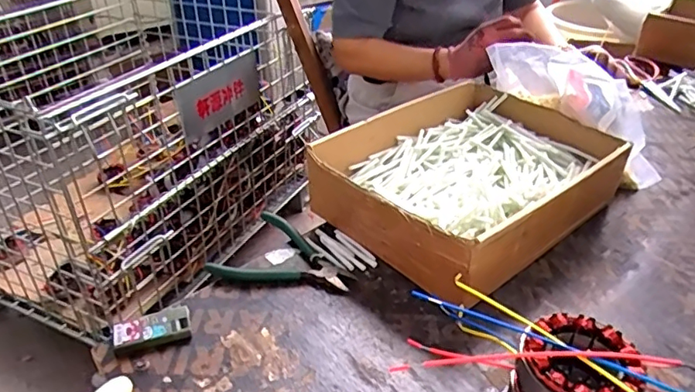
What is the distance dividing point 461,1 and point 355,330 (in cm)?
71.3

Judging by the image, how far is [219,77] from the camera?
1.103 meters

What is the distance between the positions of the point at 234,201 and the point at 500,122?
2.366 feet

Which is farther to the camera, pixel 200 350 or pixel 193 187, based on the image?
pixel 193 187

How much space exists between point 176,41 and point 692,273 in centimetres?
150.9

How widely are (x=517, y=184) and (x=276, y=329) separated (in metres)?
0.309

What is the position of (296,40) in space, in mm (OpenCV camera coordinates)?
(-113, -347, 1220)

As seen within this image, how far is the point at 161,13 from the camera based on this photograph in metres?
1.621

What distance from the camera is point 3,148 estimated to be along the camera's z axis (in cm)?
119.3

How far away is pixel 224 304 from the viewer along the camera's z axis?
53.6 cm

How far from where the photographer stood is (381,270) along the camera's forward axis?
0.576 meters

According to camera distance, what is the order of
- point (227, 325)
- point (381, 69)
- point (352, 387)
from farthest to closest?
point (381, 69) > point (227, 325) > point (352, 387)

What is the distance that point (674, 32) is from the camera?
1087mm

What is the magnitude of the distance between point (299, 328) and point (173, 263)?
71.6 centimetres

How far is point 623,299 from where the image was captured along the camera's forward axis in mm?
553

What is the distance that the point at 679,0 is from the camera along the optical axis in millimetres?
1172

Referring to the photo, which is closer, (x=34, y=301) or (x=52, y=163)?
(x=34, y=301)

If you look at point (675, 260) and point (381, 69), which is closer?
point (675, 260)

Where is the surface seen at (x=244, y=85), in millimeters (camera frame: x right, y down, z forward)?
(-219, -234, 1159)

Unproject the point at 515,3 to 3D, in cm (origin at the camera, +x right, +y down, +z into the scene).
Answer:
(33.8, -38.7, 109.7)

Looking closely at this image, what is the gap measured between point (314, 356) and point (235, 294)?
113 mm

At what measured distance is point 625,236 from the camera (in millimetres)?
638

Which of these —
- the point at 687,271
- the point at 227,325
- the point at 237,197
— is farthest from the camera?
the point at 237,197
